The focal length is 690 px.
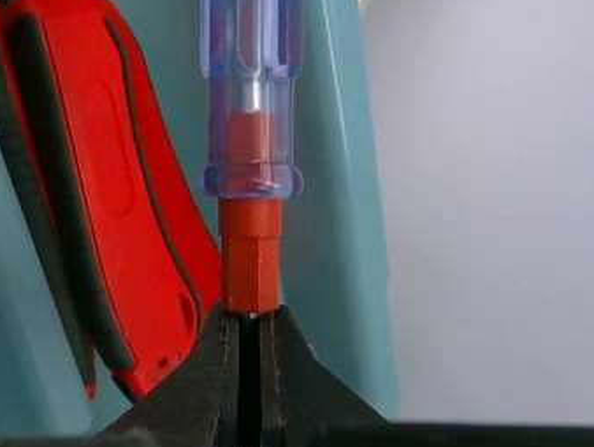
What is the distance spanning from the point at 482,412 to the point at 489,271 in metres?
0.067

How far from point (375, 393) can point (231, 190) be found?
0.190 metres

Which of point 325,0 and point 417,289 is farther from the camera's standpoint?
point 417,289

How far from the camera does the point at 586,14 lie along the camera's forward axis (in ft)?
1.233

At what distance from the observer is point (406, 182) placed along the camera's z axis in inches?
15.14

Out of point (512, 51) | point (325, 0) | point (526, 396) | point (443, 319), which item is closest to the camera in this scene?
point (325, 0)

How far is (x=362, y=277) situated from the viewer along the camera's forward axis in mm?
267

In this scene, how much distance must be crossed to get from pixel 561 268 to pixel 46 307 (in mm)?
235

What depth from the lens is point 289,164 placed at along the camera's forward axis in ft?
0.411

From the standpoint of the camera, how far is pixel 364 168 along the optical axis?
0.255 metres

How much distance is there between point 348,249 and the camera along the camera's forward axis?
260 mm

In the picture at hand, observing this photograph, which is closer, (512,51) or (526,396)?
(526,396)

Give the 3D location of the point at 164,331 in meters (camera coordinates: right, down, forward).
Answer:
(-0.045, 0.037, 0.234)

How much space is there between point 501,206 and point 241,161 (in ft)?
0.835

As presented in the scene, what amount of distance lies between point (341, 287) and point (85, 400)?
0.359 feet

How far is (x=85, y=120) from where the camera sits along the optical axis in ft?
0.675

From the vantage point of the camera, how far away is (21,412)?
0.191 metres

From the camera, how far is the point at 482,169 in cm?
36.5

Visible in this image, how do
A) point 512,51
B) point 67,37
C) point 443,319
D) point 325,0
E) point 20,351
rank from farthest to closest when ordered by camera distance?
point 512,51
point 443,319
point 325,0
point 67,37
point 20,351

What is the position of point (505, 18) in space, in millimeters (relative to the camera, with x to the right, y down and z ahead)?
(119, -118, 402)

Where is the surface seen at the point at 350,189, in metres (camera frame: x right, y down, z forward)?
(0.019, -0.012, 0.251)

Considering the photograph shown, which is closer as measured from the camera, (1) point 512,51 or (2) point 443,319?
(2) point 443,319

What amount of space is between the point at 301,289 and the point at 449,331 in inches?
3.63
